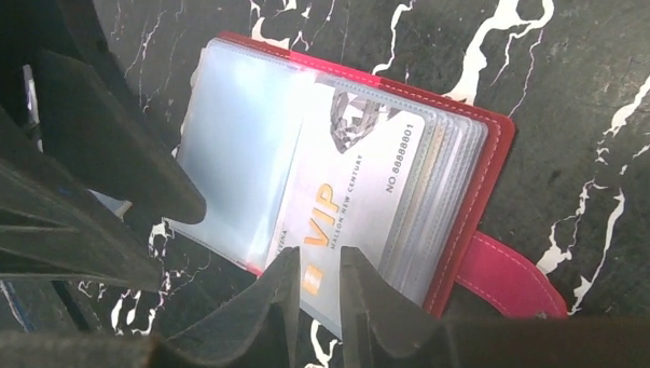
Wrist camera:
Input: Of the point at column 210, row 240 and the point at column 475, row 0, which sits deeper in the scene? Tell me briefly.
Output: The point at column 210, row 240 lies farther out.
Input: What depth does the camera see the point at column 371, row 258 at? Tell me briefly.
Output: Somewhere near 0.171 m.
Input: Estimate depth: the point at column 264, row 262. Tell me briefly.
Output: Maybe 0.207 m.
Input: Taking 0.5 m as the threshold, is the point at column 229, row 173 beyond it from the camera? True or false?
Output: false
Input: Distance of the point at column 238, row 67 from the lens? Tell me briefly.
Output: Its depth is about 0.211 m.
